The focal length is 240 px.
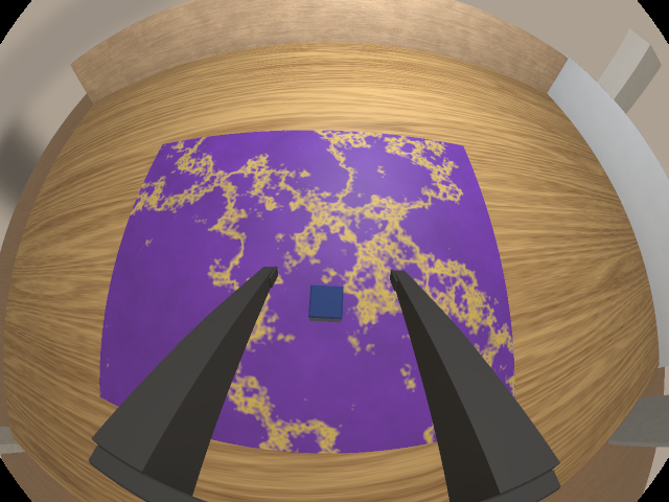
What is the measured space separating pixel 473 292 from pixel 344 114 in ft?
1.152

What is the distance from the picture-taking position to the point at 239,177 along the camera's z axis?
0.321m

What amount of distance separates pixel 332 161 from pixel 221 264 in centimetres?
20.7

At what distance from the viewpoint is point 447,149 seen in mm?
365

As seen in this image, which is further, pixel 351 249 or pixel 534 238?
pixel 534 238

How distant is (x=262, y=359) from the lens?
0.760 feet

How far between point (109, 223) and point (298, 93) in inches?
16.74

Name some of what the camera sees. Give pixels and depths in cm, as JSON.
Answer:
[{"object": "block", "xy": [326, 303], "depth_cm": 22.7}]

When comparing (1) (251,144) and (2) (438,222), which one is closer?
(2) (438,222)

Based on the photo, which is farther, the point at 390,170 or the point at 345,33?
the point at 345,33

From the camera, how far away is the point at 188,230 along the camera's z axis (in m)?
0.285

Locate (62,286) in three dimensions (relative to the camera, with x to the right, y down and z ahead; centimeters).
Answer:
(-48.7, 6.3, 23.6)

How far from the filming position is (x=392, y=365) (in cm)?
23.4

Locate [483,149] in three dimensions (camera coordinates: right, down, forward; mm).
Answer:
(284, -194, 378)

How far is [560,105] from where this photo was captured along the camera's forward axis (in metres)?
0.565

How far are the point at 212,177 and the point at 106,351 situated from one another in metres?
0.302

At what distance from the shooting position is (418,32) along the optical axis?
50.7 cm

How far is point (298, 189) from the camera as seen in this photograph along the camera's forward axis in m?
0.314
